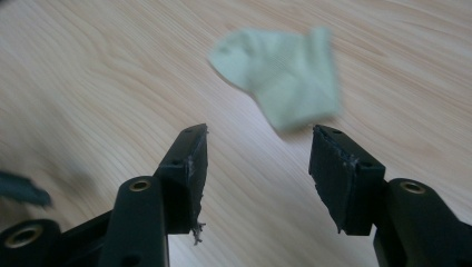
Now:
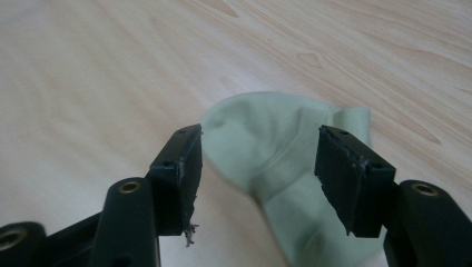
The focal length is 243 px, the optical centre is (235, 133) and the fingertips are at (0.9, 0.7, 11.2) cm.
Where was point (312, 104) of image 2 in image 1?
[291, 34]
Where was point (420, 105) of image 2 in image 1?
[371, 33]
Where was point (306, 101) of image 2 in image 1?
[287, 32]
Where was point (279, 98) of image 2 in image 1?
[268, 31]
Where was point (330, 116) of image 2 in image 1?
[304, 40]
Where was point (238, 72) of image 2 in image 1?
[239, 20]
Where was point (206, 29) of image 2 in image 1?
out of view
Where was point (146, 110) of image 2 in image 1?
[175, 49]
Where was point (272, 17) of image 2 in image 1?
out of view
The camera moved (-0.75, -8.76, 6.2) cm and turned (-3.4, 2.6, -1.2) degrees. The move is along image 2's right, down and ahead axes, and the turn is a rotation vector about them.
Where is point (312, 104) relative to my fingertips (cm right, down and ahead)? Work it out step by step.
In image 1: (291, 34)
Lens distortion: small
Corrected for the turn = (291, 34) rotated by (3.4, -2.6, 1.2) degrees = (283, 19)
Disparity in y = 19 - 104 = -85 px
Pixels from centre = 19 - 133 = -114 px
Depth = (focal length * move down - pixels from centre * move ahead) / disparity = (243 * (-8.76) - (-114) * 6.2) / (-85) = (-2128.68 - (-706.8)) / (-85) = -1421.88 / (-85) = 16.7 cm
Right of the camera = (x - centre x) * depth / focal length = (312 - 235) * 16.7 / 243 = 5.3 cm
Down from the camera = (y - centre y) * depth / focal length = (104 - 133) * 16.7 / 243 = -2.0 cm
Offset = (right, down, depth) - fingertips = (5.3, -2.0, 16.7) - (0.9, 0.7, 11.2) = (4.4, -2.7, 5.5) cm
Would the fingertips close on that exact spot? no
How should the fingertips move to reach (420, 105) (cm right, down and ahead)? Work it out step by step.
In image 1: (371, 33)
Lens distortion: small
Corrected for the turn = (371, 33) rotated by (3.4, -2.6, 1.2) degrees = (362, 21)
Disparity in y = 21 - 105 = -84 px
Pixels from centre = 21 - 133 = -112 px
Depth = (focal length * move down - pixels from centre * move ahead) / disparity = (243 * (-8.76) - (-112) * 6.2) / (-84) = (-2128.68 - (-694.4)) / (-84) = -1434.28 / (-84) = 17.1 cm
Right of the camera ≈ 13.2 cm
Down from the camera ≈ -2.0 cm
Offset = (right, down, depth) - fingertips = (13.2, -2.0, 17.1) - (0.9, 0.7, 11.2) = (12.3, -2.7, 5.9) cm
Would the fingertips close on that exact spot? no
